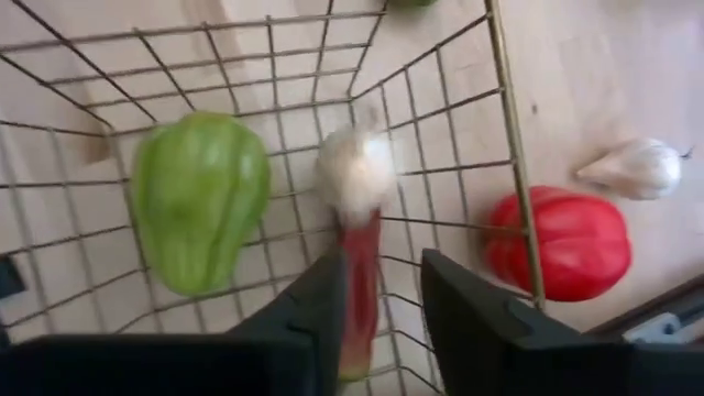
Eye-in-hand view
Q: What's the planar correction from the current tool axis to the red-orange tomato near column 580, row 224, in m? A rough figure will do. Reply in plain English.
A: Move 0.13 m right and 0.03 m down.
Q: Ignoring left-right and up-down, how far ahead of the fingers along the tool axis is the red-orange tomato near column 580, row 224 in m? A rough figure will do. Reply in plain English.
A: 0.10 m along the approach axis.
